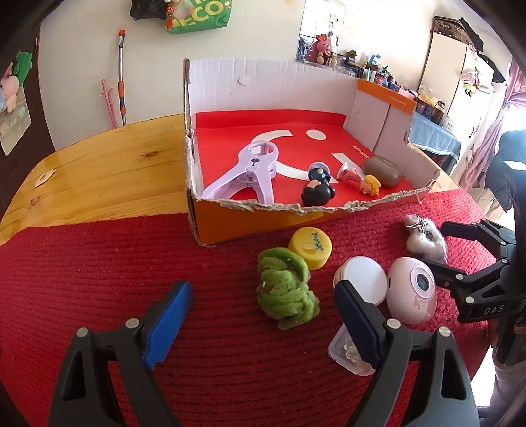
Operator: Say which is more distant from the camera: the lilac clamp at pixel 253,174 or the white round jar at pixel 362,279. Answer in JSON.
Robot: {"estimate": "lilac clamp"}
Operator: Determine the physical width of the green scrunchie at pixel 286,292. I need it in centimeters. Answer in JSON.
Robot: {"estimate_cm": 3.1}
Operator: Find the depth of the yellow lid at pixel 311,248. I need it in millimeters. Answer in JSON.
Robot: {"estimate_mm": 130}
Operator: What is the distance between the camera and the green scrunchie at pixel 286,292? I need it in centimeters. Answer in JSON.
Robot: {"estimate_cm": 9.6}
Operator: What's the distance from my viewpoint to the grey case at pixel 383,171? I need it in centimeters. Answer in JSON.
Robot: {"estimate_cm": 19.9}
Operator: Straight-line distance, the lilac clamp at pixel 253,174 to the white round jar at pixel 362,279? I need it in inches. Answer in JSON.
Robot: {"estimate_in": 4.5}
